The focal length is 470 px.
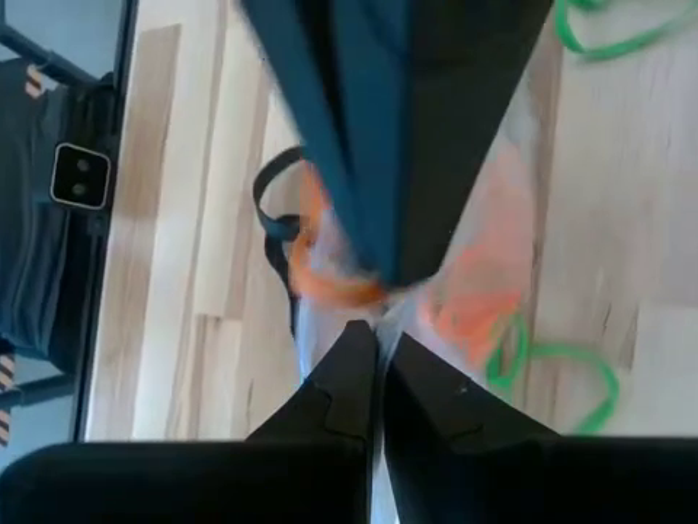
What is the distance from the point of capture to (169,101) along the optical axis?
1.159 feet

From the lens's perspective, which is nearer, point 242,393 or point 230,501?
point 230,501

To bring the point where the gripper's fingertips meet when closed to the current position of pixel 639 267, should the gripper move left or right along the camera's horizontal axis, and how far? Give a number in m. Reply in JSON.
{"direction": "right", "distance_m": 0.130}

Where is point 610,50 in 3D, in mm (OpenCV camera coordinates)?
(129, -105, 236)

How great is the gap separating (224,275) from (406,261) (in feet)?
0.823

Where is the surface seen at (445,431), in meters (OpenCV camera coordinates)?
(0.013, 0.022, 0.062)

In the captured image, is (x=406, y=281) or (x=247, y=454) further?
(x=406, y=281)

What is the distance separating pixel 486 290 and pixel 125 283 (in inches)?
10.69

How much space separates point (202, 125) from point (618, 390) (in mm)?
304

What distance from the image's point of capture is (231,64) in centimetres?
33.1

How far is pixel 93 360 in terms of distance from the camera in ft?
1.215

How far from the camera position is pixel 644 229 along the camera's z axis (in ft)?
0.740

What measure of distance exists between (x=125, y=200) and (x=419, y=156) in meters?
0.348

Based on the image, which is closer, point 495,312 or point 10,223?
point 495,312

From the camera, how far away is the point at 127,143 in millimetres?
369

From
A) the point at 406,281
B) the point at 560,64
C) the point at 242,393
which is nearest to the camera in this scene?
the point at 406,281

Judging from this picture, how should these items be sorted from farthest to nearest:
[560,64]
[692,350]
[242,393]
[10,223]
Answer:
[10,223] → [242,393] → [560,64] → [692,350]

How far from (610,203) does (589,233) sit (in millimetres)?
17

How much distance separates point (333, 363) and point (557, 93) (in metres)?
0.222

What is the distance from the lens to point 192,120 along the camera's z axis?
0.343 metres

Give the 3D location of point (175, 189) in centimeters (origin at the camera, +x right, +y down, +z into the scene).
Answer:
(-12.9, -5.3, 34.6)

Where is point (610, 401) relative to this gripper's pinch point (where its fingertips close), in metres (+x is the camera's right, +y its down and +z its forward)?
(0.117, 0.047, 0.117)

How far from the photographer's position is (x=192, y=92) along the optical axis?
1.130ft

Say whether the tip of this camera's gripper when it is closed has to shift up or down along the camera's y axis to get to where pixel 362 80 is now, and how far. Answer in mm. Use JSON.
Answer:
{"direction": "up", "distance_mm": 46}

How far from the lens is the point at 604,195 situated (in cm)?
23.3

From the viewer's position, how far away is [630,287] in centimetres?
22.6

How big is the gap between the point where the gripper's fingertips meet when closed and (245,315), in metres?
0.218
